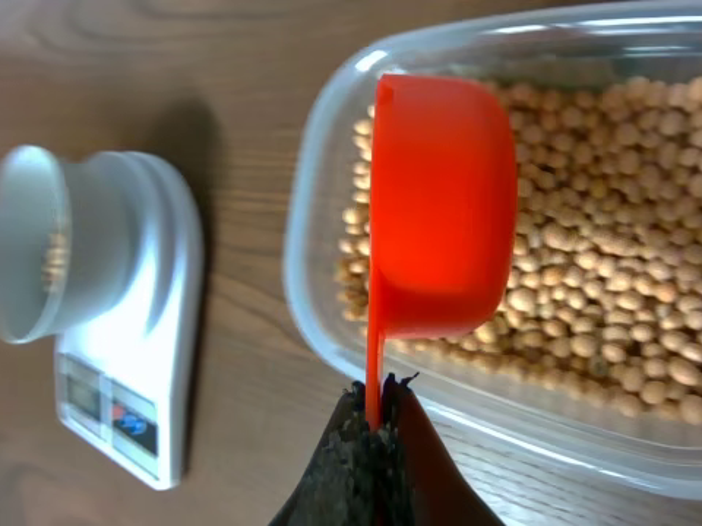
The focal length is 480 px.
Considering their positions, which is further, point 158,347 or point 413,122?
point 158,347

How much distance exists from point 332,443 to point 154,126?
35.2 cm

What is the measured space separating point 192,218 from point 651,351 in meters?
0.26

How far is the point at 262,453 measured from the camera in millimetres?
283

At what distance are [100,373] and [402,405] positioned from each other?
337mm

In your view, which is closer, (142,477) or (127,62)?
(142,477)

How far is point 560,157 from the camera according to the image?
149mm

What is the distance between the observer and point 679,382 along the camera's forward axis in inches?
4.98

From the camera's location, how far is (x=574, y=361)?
0.15m

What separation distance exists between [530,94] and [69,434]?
1.501ft

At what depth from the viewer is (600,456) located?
0.386 ft

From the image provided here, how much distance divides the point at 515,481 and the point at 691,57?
16.7cm

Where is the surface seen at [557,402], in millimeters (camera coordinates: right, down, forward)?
(62, 42, 139)

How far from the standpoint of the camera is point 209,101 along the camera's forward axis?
1.073 feet

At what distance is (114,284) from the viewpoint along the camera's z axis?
290 millimetres

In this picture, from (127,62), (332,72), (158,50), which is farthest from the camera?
(127,62)

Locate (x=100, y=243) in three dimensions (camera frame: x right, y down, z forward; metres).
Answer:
(-0.144, -0.011, 0.275)

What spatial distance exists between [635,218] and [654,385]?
5.0 cm

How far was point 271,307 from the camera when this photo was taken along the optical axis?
284 millimetres

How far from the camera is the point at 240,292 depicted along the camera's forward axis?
11.81 inches

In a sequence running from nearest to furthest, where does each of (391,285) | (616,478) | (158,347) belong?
(391,285) → (616,478) → (158,347)

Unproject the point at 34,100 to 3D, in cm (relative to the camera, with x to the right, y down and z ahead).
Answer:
(-32.9, -17.0, 49.8)

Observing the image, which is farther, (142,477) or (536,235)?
(142,477)
